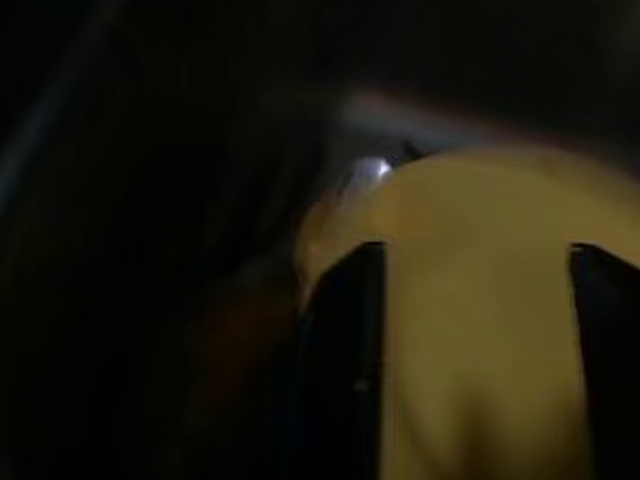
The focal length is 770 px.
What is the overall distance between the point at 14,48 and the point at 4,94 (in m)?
0.013

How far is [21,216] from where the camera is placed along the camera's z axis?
0.573ft

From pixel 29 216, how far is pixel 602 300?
0.129 meters

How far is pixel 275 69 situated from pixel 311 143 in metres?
0.051

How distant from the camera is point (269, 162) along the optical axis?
1.364ft

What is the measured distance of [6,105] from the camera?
0.580ft

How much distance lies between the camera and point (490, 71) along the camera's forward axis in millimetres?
428

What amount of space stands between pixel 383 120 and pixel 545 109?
9.6 cm

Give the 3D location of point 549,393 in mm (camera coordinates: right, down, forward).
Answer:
(41, 28, 139)

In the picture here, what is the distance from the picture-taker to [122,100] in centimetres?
22.3

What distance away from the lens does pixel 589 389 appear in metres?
0.088

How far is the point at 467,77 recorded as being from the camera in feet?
1.423

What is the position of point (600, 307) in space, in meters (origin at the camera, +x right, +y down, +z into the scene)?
(0.035, 0.008, 0.093)

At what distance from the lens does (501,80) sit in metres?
0.432

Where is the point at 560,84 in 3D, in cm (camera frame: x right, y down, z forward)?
(13.9, -9.0, 42.8)

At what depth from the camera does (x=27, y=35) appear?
0.609 ft
